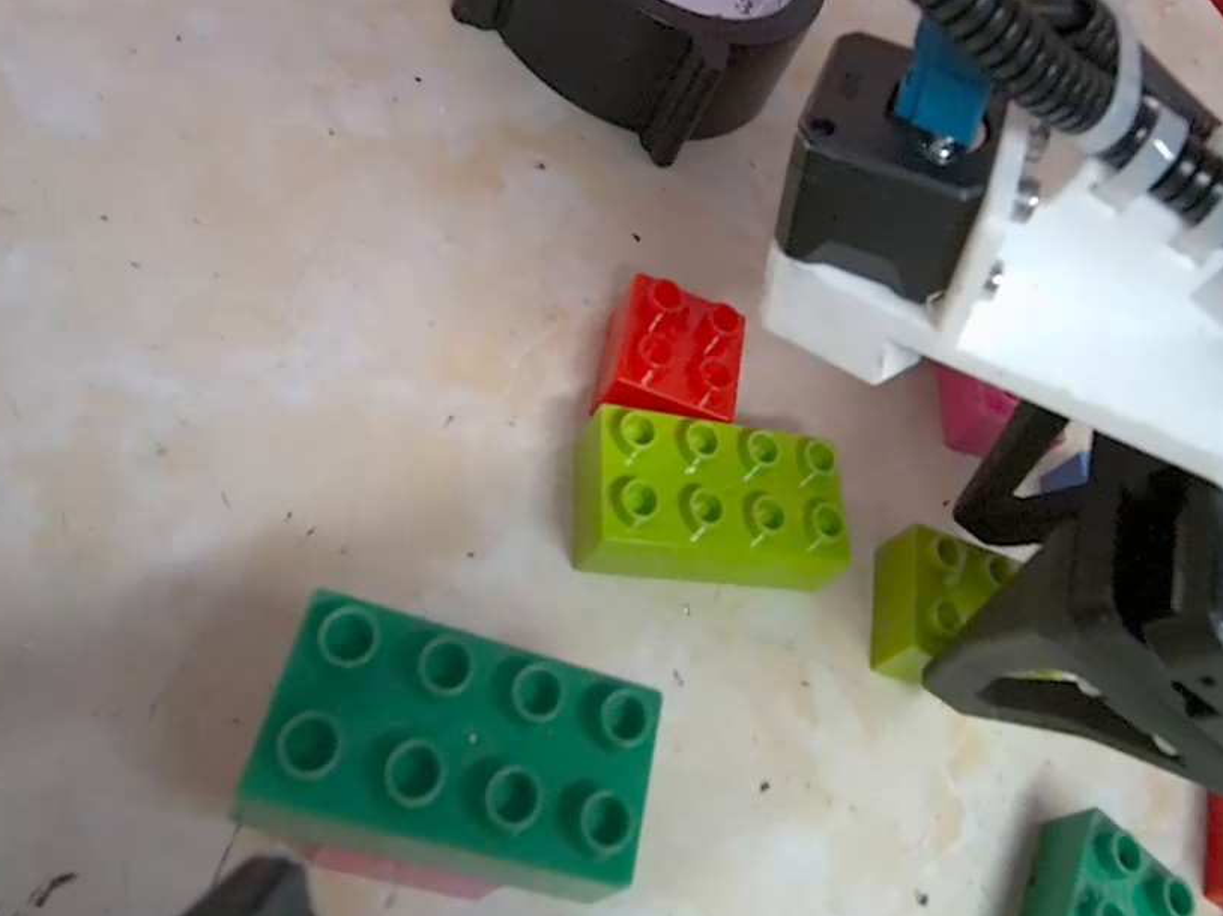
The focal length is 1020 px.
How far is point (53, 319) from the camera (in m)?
0.206
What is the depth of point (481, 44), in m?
0.298
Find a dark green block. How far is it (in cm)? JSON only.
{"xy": [452, 747], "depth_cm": 16.6}
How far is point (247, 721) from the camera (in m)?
0.188
